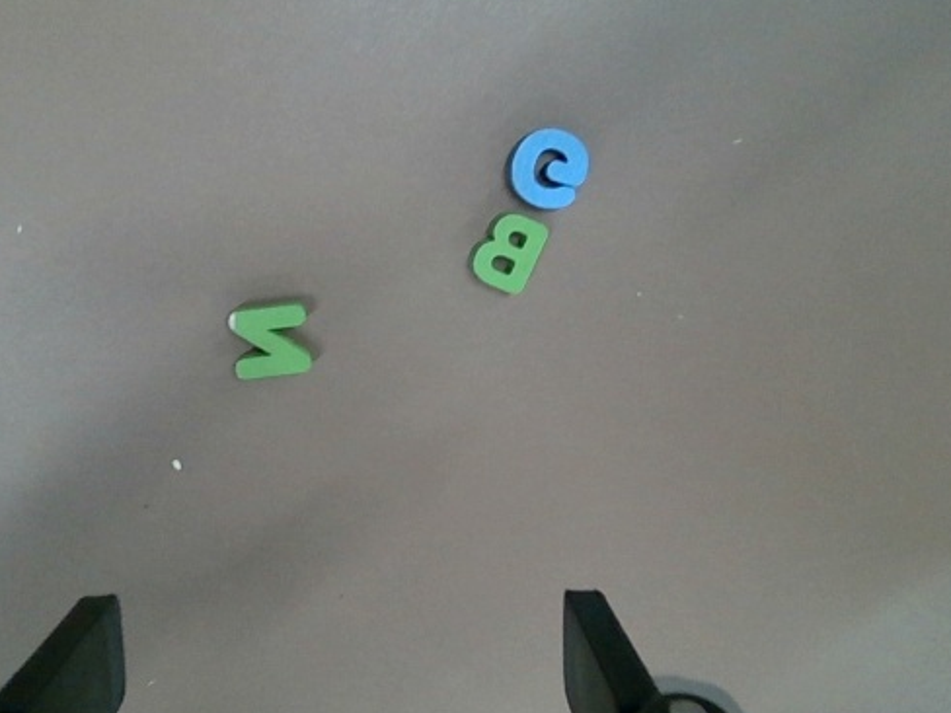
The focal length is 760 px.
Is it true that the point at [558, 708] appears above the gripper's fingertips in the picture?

No.

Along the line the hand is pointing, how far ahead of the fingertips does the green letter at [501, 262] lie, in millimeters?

Approximately 163 mm.

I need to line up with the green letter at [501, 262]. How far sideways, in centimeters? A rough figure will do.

It comes to 6 cm to the right.

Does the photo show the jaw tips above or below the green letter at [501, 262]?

The jaw tips appear below the green letter at [501, 262] in the photo.

